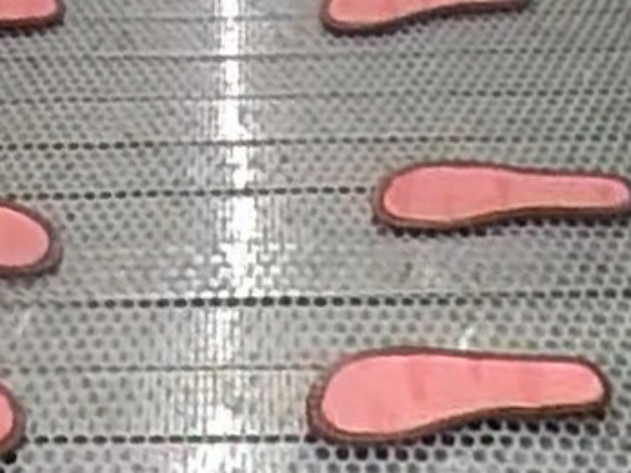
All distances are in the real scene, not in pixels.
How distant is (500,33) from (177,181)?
35.4 centimetres

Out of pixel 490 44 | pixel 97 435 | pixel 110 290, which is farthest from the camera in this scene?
pixel 490 44

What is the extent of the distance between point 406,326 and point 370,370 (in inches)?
2.28

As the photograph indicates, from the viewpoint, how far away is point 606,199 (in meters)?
1.11

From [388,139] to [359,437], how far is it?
325mm

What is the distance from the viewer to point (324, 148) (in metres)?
1.17

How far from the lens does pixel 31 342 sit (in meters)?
1.02

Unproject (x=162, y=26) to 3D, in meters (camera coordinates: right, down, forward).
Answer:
(-0.159, -0.219, 1.304)

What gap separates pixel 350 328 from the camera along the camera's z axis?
102.9cm

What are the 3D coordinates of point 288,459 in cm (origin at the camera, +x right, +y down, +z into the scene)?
(-2.1, 16.2, 93.8)

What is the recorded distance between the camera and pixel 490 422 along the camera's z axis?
38.03 inches

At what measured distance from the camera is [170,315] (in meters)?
1.04

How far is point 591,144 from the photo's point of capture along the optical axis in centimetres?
114.7

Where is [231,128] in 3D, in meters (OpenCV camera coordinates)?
(-0.080, -0.103, 1.203)

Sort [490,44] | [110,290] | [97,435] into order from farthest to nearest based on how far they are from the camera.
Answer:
[490,44] > [110,290] > [97,435]

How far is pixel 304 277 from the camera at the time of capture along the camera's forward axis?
1.07 meters

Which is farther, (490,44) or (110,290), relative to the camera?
(490,44)

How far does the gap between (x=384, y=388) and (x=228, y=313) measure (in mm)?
148

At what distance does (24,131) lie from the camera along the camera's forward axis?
118.1cm

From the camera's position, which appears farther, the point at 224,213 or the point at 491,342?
the point at 224,213

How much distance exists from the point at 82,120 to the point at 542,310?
1.524 feet

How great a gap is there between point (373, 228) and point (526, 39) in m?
0.30
